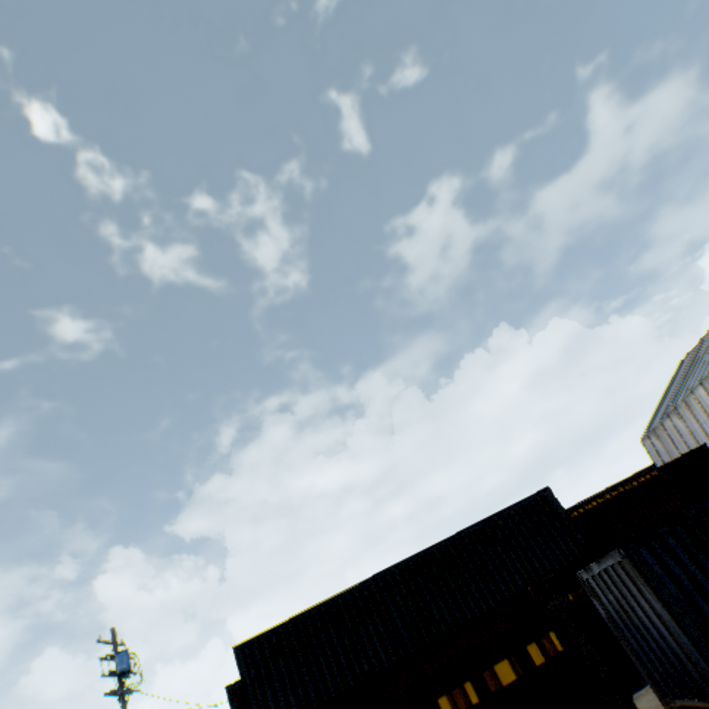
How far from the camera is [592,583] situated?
9875mm

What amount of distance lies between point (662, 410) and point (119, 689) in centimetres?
5086

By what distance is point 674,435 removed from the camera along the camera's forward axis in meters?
43.4

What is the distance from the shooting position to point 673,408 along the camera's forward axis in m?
43.1

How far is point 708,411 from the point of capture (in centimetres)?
3886

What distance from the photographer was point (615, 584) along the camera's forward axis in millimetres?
9044

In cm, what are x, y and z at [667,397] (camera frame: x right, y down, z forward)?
(3397, 480, 4881)

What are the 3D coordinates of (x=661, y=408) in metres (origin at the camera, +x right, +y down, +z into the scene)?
(32.84, 5.97, 48.04)

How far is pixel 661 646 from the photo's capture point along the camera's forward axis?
829 centimetres

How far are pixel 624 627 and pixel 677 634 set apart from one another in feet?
5.89

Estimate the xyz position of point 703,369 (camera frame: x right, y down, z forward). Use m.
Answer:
(31.16, 1.46, 40.08)

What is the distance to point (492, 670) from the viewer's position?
3831 millimetres

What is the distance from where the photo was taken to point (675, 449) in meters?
43.5

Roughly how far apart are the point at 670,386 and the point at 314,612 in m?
51.4

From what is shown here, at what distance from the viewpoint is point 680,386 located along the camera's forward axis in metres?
45.5
